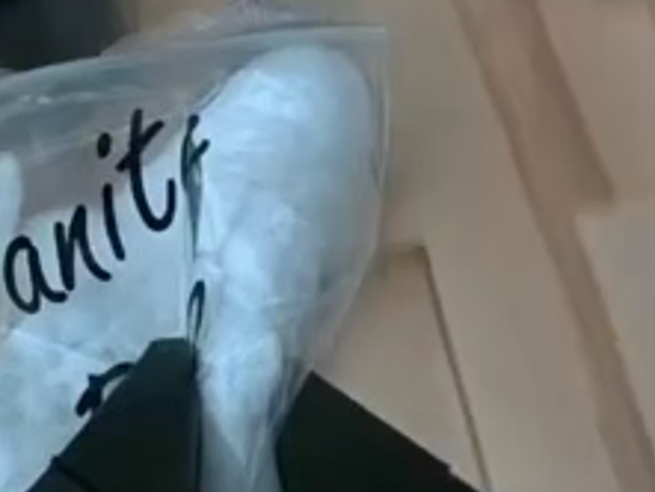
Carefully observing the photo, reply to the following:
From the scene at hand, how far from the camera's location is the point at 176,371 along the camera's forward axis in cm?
9.7

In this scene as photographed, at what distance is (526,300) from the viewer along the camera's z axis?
29.1 centimetres

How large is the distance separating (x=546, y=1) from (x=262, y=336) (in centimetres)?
25.0

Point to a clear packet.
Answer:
(69, 256)

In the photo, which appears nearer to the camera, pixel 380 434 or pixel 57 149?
pixel 380 434

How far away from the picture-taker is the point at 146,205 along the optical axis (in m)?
0.130

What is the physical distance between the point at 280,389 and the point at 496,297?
0.204m

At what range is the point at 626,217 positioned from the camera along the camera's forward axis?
0.300 m

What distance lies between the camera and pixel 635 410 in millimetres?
280

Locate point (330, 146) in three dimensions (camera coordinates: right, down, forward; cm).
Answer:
(0.0, -1.3, 12.8)

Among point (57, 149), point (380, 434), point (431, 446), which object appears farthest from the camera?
point (431, 446)

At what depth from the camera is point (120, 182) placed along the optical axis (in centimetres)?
13.1

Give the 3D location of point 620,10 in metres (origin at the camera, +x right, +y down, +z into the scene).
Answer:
(0.090, -0.075, 0.326)

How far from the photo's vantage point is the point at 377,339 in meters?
0.286

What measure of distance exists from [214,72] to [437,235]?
6.79 inches

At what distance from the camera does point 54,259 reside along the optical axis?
12.8 centimetres

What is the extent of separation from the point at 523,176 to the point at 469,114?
0.085 ft

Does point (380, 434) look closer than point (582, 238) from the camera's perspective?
Yes
